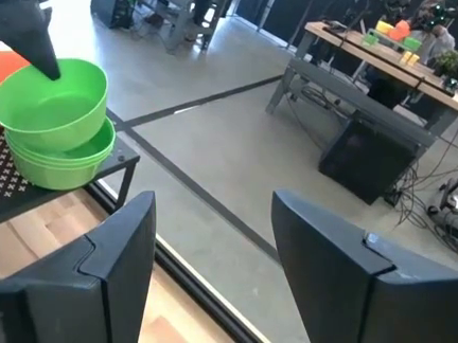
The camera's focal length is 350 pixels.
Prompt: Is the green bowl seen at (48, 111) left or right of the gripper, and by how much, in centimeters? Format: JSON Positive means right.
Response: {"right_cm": -17.8}

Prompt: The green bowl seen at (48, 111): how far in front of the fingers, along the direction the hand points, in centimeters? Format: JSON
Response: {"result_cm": 30.1}

